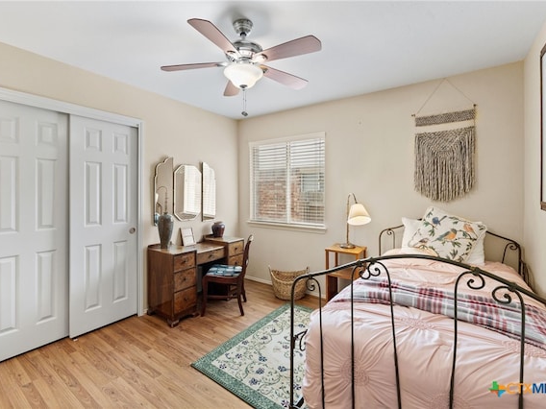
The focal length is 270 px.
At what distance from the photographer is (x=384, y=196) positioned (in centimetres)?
323

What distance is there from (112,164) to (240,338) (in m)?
2.22

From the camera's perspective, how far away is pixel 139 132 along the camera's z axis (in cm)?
298

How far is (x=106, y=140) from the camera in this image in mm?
2736

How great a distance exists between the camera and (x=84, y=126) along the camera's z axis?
8.42ft

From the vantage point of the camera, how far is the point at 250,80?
1.89 meters

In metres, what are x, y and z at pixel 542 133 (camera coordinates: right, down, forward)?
(1.84, -0.48, 1.91)

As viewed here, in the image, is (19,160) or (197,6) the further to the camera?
(19,160)

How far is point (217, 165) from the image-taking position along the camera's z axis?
13.3ft

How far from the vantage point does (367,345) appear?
1270 mm

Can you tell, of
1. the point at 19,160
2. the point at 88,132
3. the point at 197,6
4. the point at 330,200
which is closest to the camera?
the point at 197,6

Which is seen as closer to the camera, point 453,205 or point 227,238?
point 453,205

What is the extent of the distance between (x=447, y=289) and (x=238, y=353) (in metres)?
1.69

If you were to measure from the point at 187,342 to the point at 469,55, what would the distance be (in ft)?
11.8

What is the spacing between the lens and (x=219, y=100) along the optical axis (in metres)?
3.40

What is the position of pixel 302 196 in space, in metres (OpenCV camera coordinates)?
(0.41, -0.12, 3.86)

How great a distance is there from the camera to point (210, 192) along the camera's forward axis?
388 cm

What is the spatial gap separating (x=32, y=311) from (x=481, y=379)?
316cm

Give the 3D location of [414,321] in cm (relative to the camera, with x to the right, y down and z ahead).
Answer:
(73, 60, 141)

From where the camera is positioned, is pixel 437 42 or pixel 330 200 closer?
pixel 437 42

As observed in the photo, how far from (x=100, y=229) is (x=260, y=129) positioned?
2.60 metres

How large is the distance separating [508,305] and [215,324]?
2.42m

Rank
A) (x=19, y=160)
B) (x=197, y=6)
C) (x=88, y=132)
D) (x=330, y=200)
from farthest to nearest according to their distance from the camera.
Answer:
(x=330, y=200) > (x=88, y=132) > (x=19, y=160) > (x=197, y=6)
